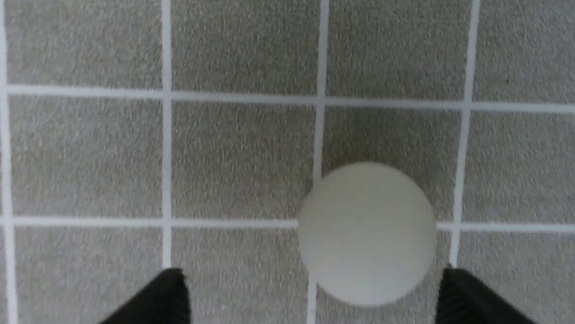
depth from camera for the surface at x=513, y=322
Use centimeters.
8.9

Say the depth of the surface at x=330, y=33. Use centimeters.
17.3

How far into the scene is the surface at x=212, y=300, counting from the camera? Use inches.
7.2

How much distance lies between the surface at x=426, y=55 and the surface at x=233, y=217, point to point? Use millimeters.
82

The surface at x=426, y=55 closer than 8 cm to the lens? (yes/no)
No

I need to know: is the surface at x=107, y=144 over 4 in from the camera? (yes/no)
Yes

